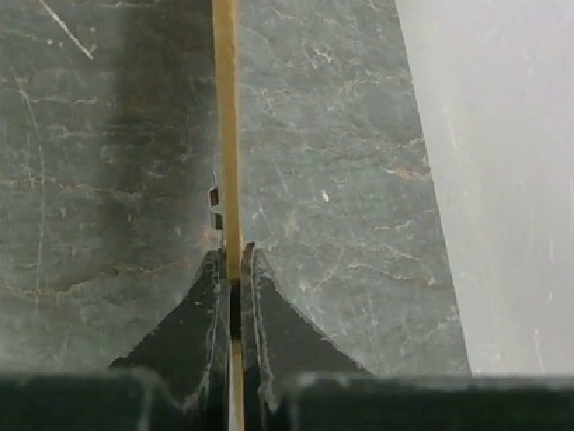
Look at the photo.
In camera coordinates, the surface at <541, 254> has a depth of 53.1 cm.
The range from the camera to the surface at <340, 252> is 45.8 cm.
In this image, the depth of the surface at <397, 122> is roughly 58.5 cm.
In camera coordinates, the surface at <274, 242> has a depth of 41.7 cm.
